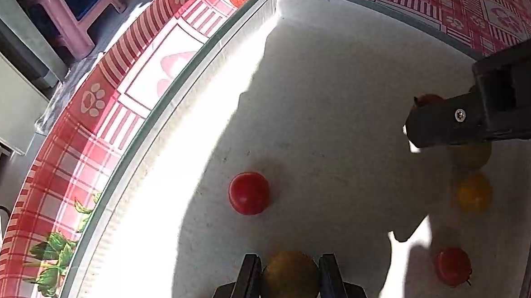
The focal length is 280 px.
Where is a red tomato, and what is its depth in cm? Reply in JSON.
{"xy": [248, 192], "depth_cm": 12.6}
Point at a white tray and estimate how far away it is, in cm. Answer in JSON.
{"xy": [332, 86], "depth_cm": 16.5}
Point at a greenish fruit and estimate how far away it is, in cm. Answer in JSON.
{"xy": [471, 153], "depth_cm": 13.5}
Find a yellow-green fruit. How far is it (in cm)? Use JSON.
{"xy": [289, 282], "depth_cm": 10.4}
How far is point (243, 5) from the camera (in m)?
0.145
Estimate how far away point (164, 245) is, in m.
0.133
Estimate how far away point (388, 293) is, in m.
0.128
